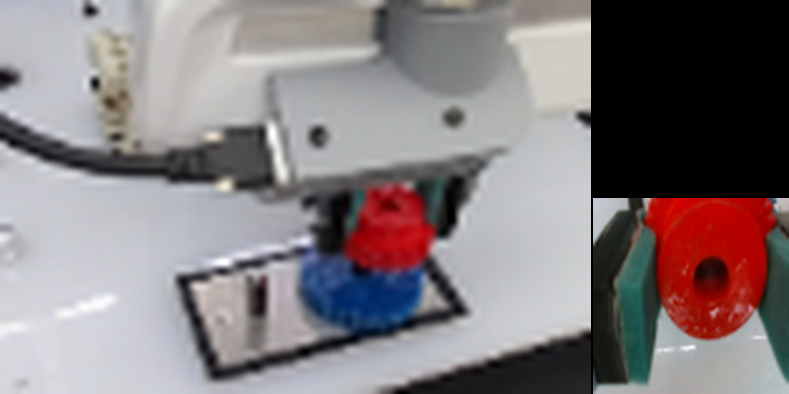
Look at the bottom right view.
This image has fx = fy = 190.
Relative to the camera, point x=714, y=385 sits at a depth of 32 centimetres.
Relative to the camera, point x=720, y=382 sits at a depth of 32 centimetres.
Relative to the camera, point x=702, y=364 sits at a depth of 30 centimetres.
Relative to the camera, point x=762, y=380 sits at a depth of 32 centimetres.
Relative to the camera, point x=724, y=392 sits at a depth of 33 centimetres.
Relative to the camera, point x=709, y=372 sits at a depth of 31 centimetres.
